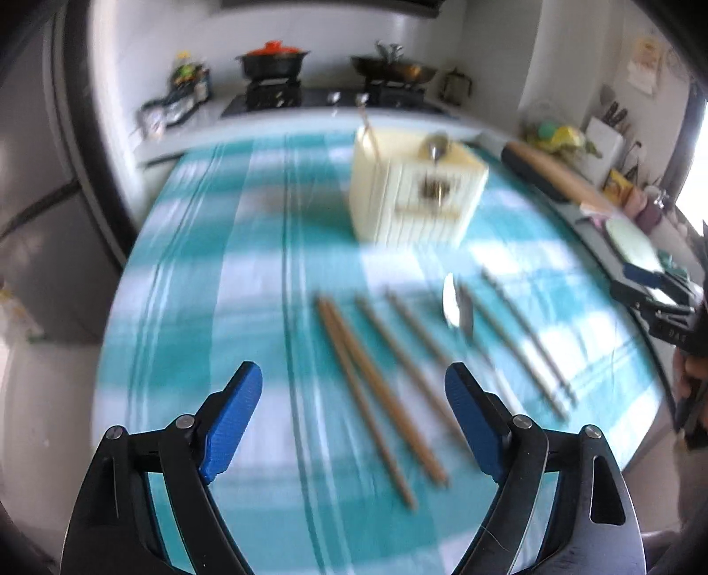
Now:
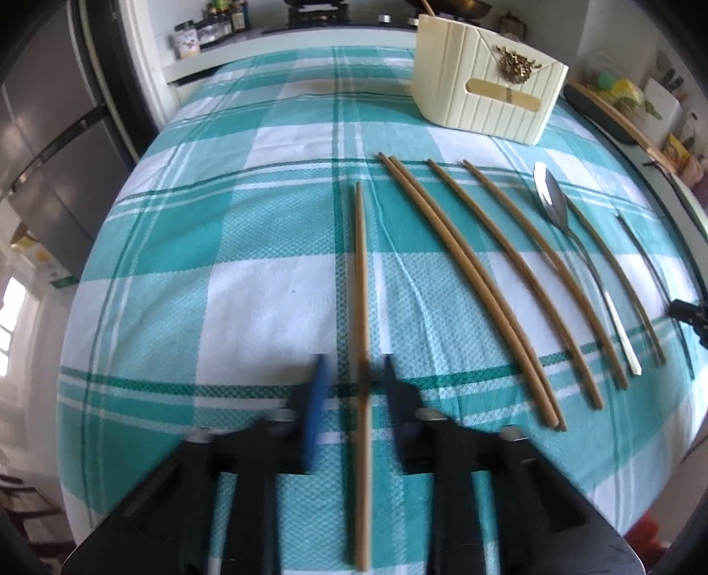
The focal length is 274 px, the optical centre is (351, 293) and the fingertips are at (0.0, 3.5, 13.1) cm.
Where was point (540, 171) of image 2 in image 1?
[451, 287]
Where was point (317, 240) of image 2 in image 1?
[275, 376]
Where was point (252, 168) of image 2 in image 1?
[223, 309]
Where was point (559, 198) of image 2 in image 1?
[466, 311]
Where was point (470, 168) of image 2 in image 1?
[391, 296]
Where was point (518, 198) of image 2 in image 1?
[429, 314]
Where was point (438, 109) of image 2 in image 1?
[368, 233]
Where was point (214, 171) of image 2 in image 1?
[193, 309]
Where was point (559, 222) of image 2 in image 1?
[463, 329]
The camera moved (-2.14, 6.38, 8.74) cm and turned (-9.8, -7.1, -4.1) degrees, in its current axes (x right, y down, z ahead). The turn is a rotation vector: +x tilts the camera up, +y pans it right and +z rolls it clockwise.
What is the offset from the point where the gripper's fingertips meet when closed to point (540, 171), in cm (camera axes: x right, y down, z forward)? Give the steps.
Same point in image 1: (451, 287)
Lens distortion: too large to triangulate
Estimated depth ≈ 18.1 cm
Right of the camera ≈ 16.7 cm
Down from the camera ≈ -10.7 cm
Offset = (right, down, depth) - fingertips = (16.7, -10.7, 18.1) - (0.0, 3.5, 13.1) = (16.7, -14.2, 5.0) cm
Between the fingers? no
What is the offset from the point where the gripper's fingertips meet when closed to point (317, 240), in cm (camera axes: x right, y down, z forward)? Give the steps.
Same point in image 1: (275, 376)
Lens distortion: too large to triangulate
Estimated depth ≈ 16.2 cm
Right of the camera = (x - centre x) × depth / focal length = (317 - 351) × 16.2 / 274 = -2.0 cm
Down from the camera = (y - centre y) × depth / focal length = (240 - 293) × 16.2 / 274 = -3.1 cm
Offset = (right, down, depth) - fingertips = (-2.0, -3.1, 16.2) - (0.0, 3.5, 13.1) = (-2.0, -6.6, 3.1) cm
Between the fingers? no
